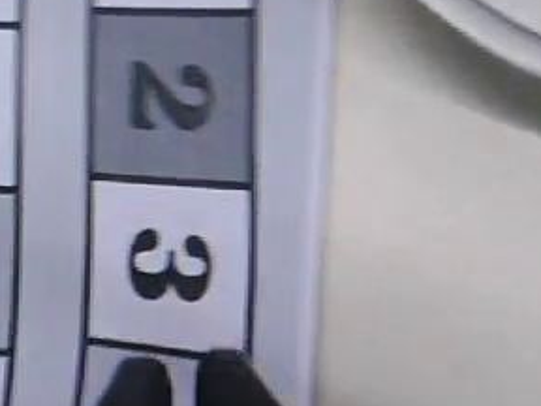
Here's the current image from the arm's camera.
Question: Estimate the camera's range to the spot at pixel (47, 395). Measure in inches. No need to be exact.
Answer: approx. 10 inches

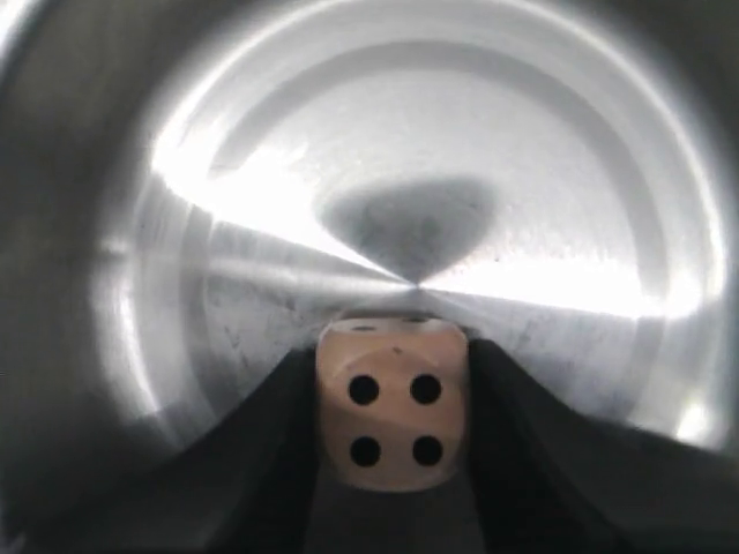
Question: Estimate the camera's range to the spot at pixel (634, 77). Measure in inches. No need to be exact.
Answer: approx. 5 inches

